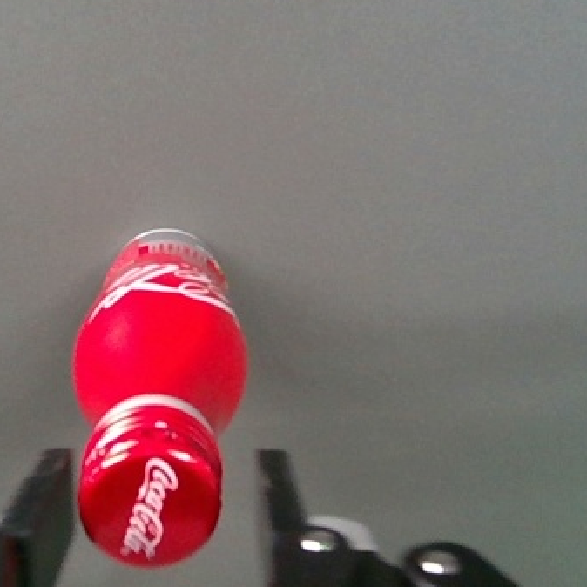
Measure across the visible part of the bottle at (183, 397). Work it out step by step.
Real span ≈ 4.4 cm
Edges: (77, 397), (241, 397)
Span in pixels = 241 − 77 = 164 px
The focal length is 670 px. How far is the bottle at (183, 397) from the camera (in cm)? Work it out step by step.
Depth = focal length × real span / span in pixels = 670 × 4.4 / 164 = 18.0 cm
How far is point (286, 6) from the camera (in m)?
0.288
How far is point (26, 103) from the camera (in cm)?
29.0
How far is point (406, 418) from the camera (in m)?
0.323
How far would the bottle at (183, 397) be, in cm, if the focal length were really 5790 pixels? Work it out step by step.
Depth = focal length × real span / span in pixels = 5790 × 4.4 / 164 = 155.3 cm
